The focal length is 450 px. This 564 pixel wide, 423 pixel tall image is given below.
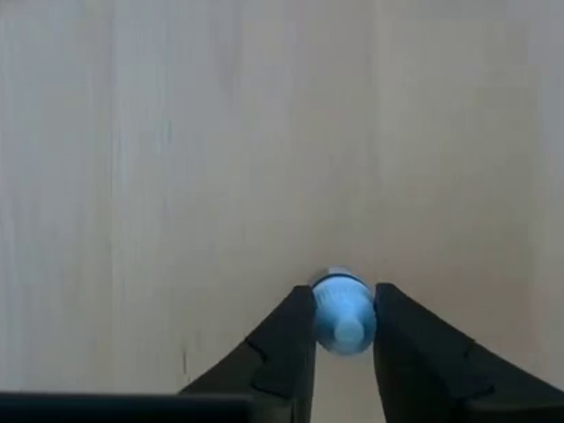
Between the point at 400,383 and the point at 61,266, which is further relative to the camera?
the point at 61,266

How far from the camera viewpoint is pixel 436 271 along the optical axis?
13.7cm

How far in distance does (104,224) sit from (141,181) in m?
0.019

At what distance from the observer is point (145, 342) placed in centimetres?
14.7

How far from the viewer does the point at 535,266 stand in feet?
0.436

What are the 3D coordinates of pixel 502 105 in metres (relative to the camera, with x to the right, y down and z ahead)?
(0.068, -0.033, 0.139)

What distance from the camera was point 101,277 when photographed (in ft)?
0.494

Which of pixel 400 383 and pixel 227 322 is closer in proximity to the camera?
pixel 400 383

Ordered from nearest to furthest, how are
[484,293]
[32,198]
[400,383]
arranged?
[400,383], [484,293], [32,198]

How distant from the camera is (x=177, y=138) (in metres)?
0.152

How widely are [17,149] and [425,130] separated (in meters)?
0.139

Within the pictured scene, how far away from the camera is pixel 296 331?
7.8cm

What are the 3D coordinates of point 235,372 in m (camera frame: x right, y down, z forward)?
(-0.007, 0.023, 0.063)

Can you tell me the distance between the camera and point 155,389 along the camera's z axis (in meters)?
0.145

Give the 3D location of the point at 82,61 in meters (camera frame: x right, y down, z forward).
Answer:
(-0.070, -0.052, 0.159)

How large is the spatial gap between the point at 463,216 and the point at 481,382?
3.37 inches

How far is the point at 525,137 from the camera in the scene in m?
0.137

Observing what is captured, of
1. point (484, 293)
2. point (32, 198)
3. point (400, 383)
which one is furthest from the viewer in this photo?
point (32, 198)

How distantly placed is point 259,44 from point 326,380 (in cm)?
11.1

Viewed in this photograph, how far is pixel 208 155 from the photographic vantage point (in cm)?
15.0

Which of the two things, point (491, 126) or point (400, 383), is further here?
point (491, 126)

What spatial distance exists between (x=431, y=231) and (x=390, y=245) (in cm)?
1.3

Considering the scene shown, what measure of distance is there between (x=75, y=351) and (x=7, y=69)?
103 mm
